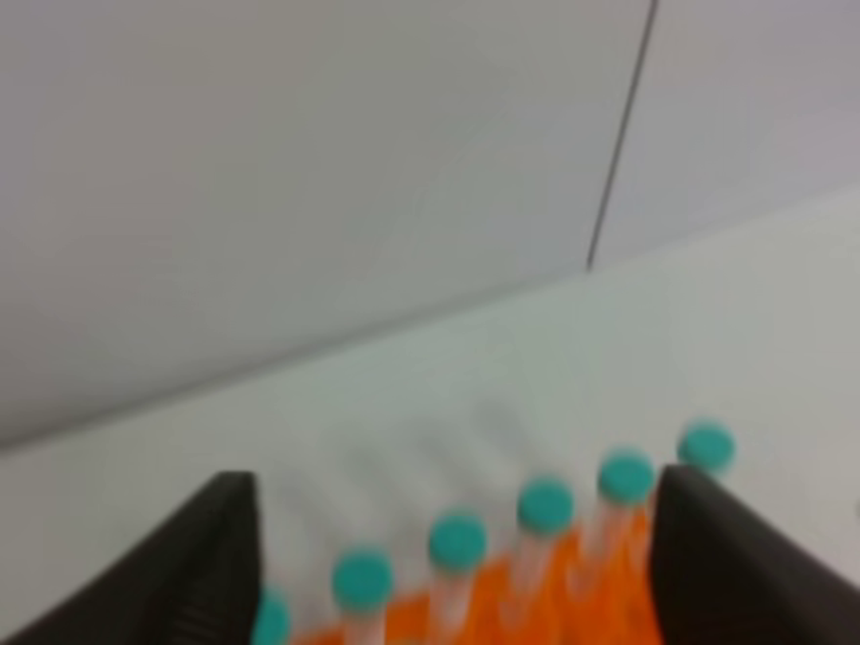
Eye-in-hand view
need to line the fingers up with the test tube located at (x=363, y=578), which way, left or right?

left

gripper axis vs the cap located at (x=458, y=536): inside 4.6 cm? (Y/N)

N

Which one, up or down in the camera frame, makes the tool point straight at the test tube located at (x=363, y=578)?

down

What advance is still needed to bring the fingertips level with the test tube located at (x=363, y=578)? Roughly is fine.

12 cm

How far back from the lens is the cap located at (x=458, y=536)? Roughly is fine.

28 cm

